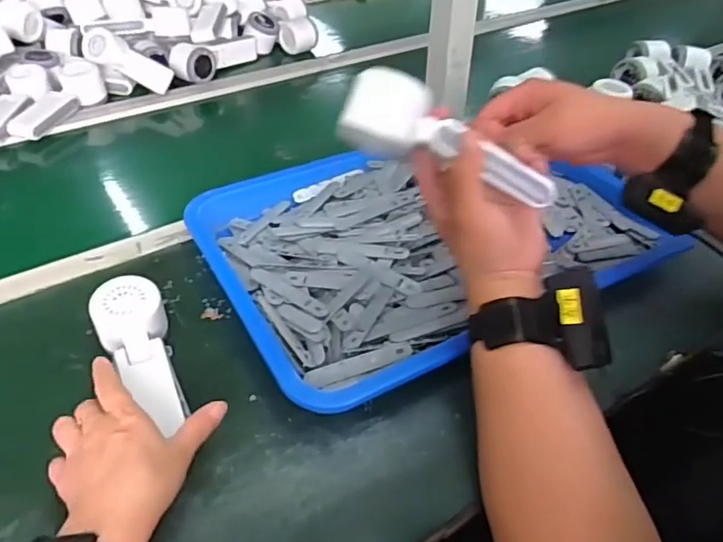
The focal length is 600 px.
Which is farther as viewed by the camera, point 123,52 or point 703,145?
point 123,52

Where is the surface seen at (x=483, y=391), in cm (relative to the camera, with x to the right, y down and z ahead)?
(8.9, 8.8, 43.6)

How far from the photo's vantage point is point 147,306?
1.684 ft

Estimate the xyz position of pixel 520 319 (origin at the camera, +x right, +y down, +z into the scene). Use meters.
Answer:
(0.116, 0.035, 0.436)

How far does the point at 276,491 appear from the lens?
440mm

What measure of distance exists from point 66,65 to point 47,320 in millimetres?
538

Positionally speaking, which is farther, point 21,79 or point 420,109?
point 21,79

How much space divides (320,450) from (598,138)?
358 mm

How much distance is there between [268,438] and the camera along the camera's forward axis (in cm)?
47.5

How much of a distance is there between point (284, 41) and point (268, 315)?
708mm

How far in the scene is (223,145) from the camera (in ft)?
4.223

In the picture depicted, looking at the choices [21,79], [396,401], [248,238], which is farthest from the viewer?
[21,79]

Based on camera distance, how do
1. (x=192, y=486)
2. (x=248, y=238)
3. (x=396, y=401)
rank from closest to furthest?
(x=192, y=486)
(x=396, y=401)
(x=248, y=238)

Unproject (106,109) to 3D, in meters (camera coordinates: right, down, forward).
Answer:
(-0.393, -0.249, 0.918)

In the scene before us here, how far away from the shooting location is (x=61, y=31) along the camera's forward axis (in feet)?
3.373

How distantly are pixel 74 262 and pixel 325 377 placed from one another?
0.318 metres

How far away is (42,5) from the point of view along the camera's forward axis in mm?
1014

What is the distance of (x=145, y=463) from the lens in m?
0.372

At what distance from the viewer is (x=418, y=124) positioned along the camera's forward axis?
17.54 inches

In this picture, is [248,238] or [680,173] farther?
[248,238]

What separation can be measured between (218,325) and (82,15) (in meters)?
0.756

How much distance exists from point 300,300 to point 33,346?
0.240m

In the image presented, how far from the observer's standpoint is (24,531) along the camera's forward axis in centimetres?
41.3
